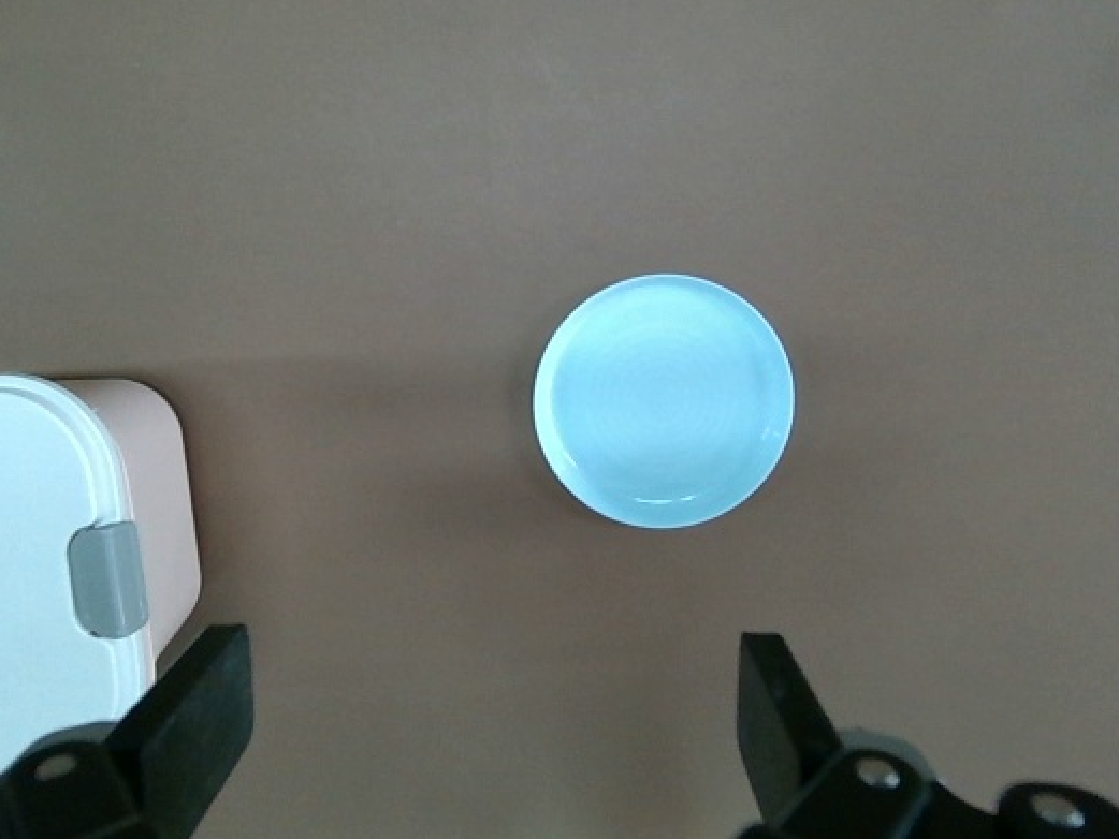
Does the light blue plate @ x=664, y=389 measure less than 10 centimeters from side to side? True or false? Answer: False.
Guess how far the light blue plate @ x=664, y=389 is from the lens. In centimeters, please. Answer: 61 centimeters.
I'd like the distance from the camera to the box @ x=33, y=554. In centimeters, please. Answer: 46 centimeters.
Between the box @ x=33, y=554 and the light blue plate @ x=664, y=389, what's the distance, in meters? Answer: 0.41 meters.
